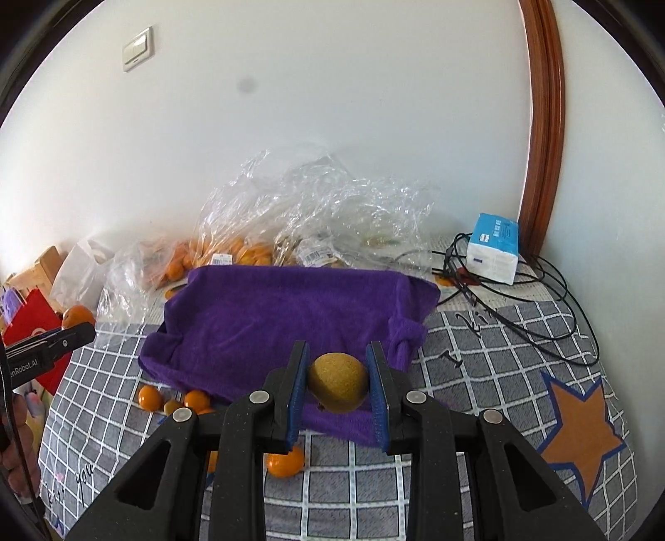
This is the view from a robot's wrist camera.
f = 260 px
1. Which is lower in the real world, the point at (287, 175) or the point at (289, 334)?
the point at (289, 334)
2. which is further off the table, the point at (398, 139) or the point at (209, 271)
the point at (398, 139)
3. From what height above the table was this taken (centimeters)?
25.3 cm
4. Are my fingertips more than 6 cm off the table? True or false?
true
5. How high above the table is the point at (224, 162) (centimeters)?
17.6 cm
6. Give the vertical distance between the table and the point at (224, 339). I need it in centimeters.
0.0 cm
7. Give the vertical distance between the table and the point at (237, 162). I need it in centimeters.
17.0 cm
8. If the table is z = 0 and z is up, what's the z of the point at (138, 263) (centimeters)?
6.6 cm
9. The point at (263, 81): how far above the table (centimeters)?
31.3 cm
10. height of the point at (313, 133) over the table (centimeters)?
19.9 cm
